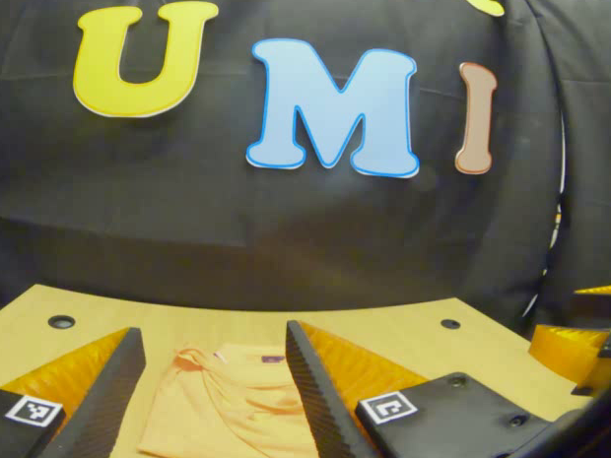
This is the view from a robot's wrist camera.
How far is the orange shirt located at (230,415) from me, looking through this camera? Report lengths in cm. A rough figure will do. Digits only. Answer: 37
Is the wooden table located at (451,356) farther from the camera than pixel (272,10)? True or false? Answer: true
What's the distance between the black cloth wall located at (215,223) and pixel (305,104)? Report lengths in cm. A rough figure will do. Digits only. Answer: 33
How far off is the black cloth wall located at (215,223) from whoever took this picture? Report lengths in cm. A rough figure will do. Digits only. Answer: 63
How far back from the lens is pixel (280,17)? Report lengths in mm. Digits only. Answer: 518
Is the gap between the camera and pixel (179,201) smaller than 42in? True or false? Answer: true
